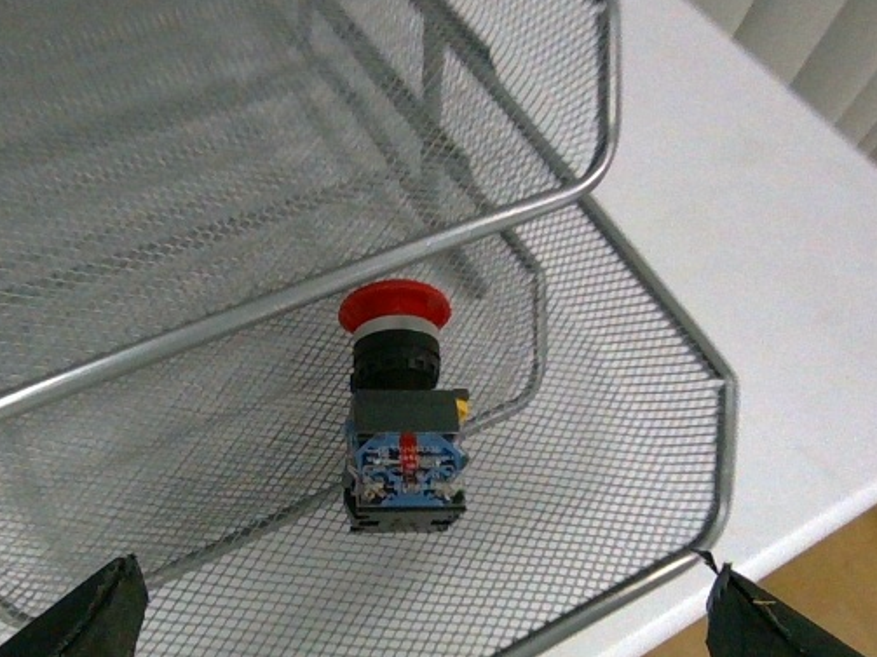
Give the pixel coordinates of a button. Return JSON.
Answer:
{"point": [400, 417]}
